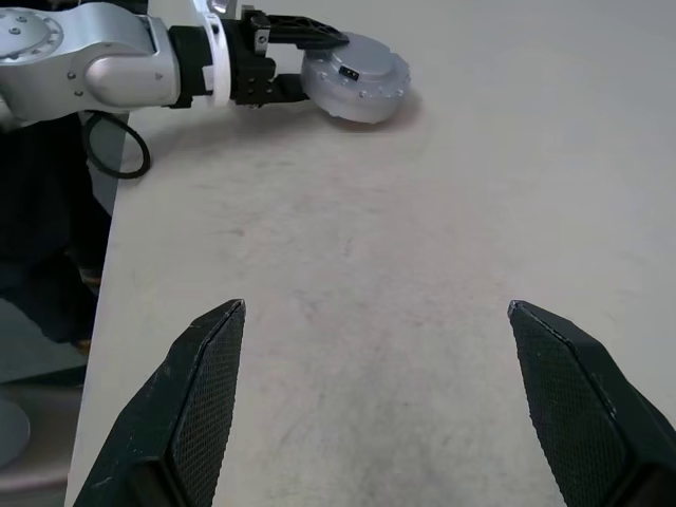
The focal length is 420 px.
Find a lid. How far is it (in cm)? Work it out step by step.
Location: (363, 59)
Opposite edges: (302, 65), (408, 90)
Apparent size = √((408 − 302)² + (90 − 65)²) = 109 px
Actual size ≈ 8.7 cm
Depth = focal length × actual size ÷ apparent size = 420 × 8.7 ÷ 109 = 33.5 cm
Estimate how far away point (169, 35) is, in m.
0.27
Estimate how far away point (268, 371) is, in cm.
21.4
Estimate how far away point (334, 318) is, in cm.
23.2
